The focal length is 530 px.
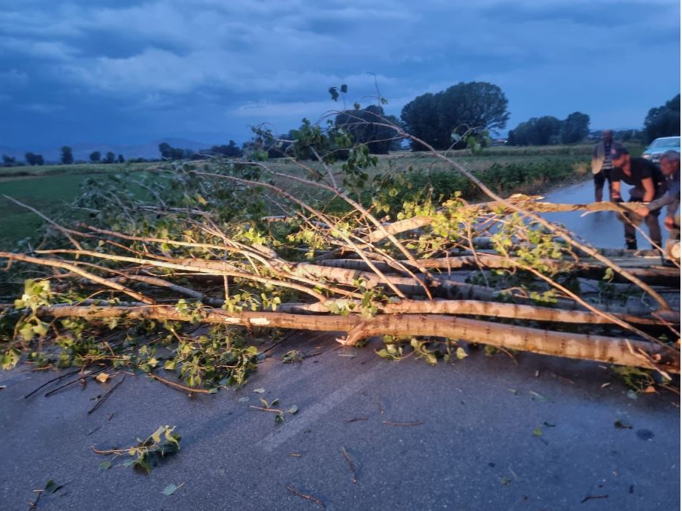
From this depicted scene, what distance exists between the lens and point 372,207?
5.06 m

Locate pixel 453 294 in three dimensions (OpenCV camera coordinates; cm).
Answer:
(92, 32, 438)

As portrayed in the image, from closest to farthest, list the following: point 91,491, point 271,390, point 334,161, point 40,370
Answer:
1. point 91,491
2. point 271,390
3. point 40,370
4. point 334,161

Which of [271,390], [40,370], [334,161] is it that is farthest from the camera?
[334,161]

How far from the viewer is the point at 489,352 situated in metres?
3.95

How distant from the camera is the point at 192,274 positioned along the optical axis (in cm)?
514

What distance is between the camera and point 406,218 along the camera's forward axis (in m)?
5.04

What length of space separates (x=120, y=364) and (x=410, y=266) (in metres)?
2.60

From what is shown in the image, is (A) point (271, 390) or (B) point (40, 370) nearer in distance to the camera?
(A) point (271, 390)

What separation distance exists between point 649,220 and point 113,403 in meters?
5.45

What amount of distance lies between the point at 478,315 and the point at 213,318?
218cm

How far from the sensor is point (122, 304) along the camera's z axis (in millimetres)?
4827

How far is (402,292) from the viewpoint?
447cm

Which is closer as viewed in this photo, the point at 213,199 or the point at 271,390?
the point at 271,390

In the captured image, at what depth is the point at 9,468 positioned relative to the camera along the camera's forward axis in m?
3.09

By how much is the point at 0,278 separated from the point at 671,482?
6.35m

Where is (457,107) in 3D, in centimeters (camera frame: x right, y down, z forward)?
(151, -191, 688)

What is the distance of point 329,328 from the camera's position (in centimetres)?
430

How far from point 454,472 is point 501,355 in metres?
1.47

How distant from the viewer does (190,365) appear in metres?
3.98

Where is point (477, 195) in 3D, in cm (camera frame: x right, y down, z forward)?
(213, -93, 831)

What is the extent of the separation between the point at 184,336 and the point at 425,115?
11.4 feet

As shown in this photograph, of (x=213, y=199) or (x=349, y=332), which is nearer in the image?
(x=349, y=332)
